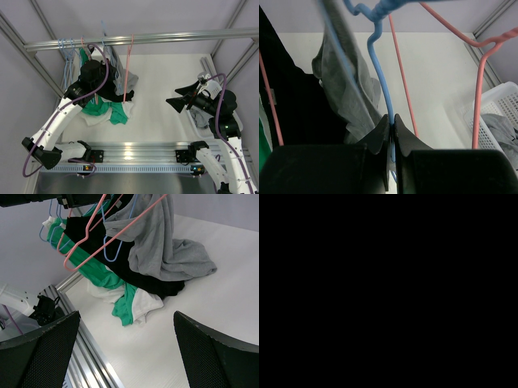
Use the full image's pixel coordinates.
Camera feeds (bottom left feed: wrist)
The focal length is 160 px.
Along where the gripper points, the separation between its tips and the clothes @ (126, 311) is 8.4in.
